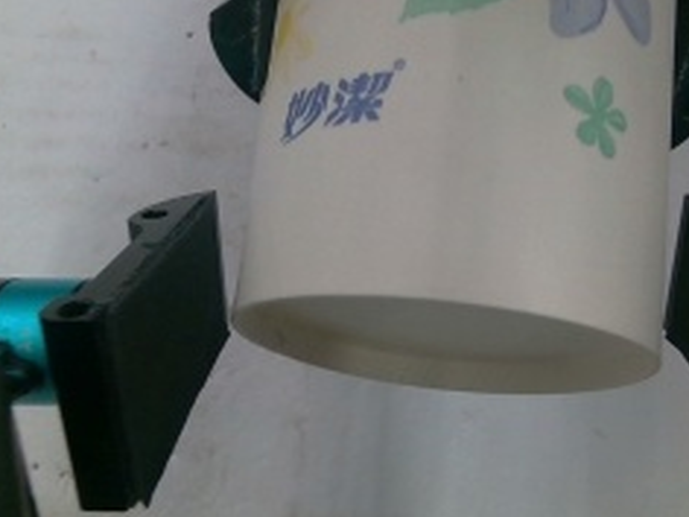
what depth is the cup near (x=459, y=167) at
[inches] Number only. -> 2.5
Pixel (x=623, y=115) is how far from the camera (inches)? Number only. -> 2.7
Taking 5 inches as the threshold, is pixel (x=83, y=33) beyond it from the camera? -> yes
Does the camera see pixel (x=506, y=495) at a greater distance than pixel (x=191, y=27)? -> no
